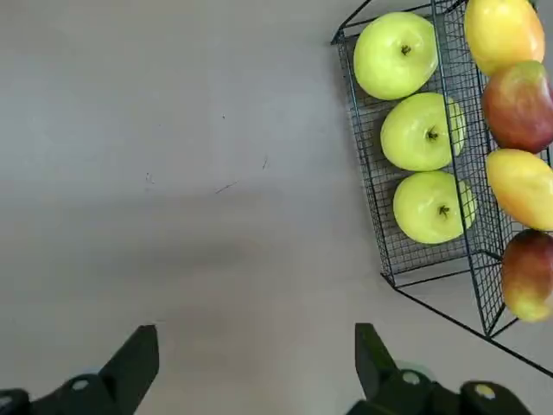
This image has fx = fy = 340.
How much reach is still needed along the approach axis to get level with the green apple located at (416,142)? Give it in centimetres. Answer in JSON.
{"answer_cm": 30.5}
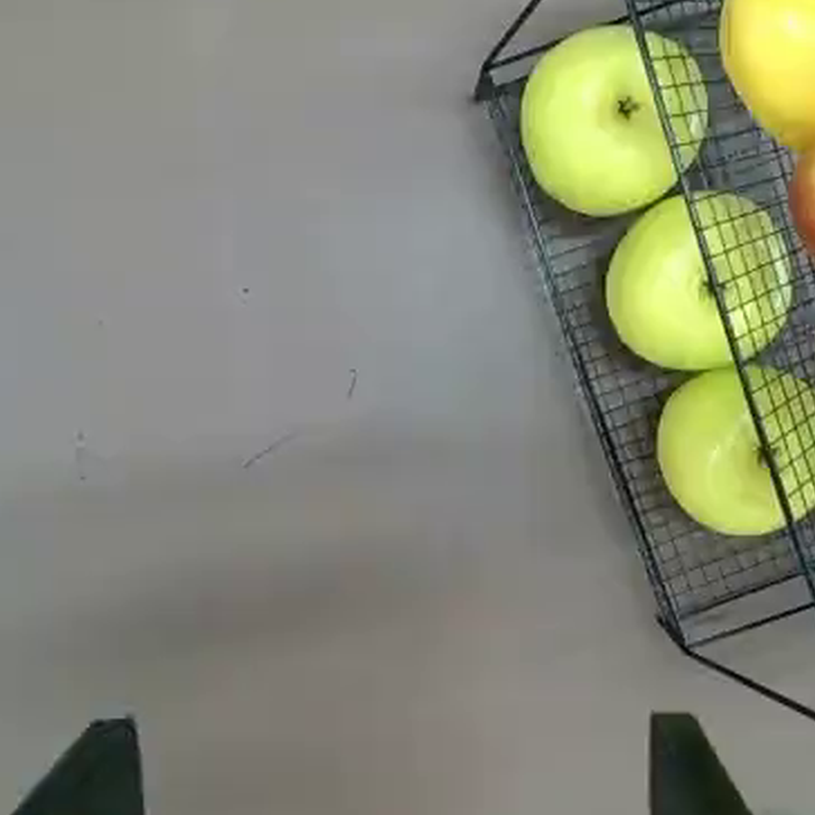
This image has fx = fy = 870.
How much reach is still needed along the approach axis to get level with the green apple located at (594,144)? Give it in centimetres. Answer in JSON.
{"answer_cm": 36.3}
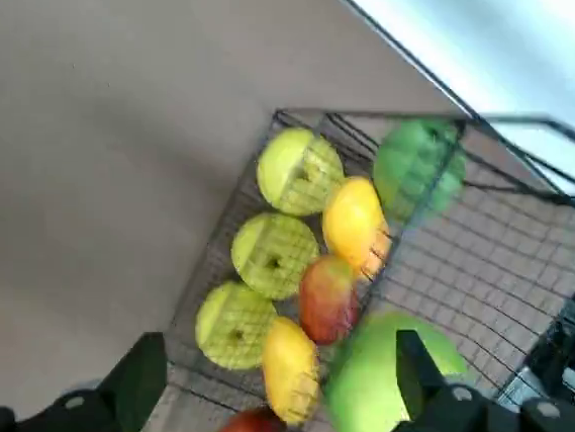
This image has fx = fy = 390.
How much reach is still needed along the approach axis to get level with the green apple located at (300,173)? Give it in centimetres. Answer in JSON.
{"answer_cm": 32.5}
